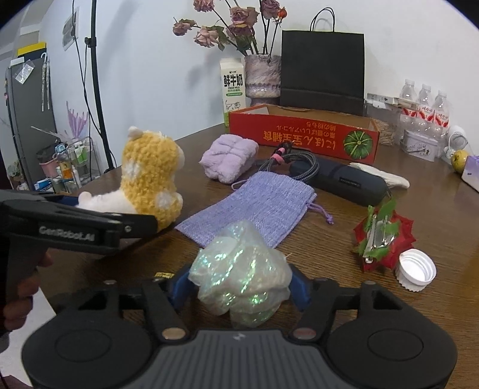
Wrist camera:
Input: Which lies at the greater depth: the red cardboard box or the plush toy? Reply in plain English.
Output: The red cardboard box is further.
Input: Tell me the width of the purple cloth located at (230, 156) in the real world. Reply in plain English.
Output: I'd estimate 7 centimetres.
